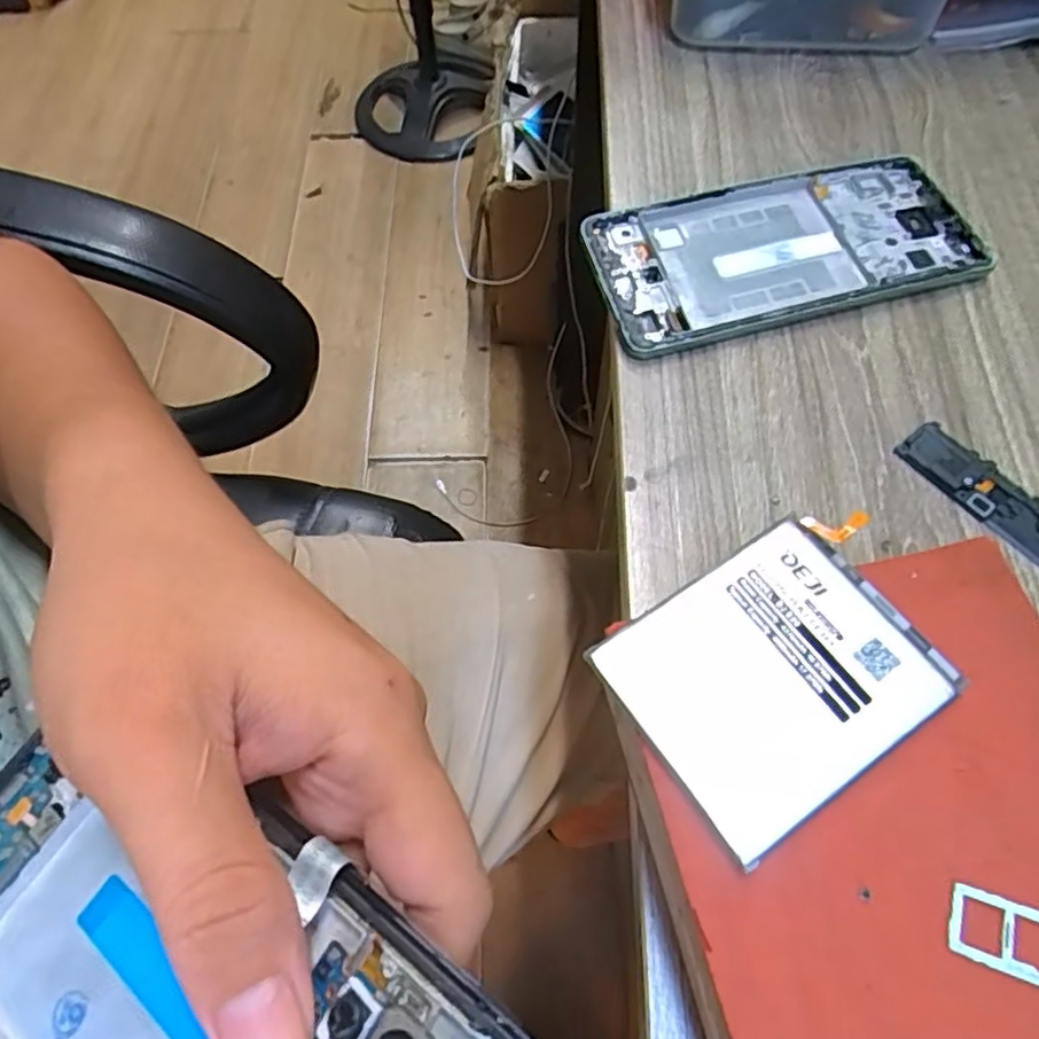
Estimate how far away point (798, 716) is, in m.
0.18
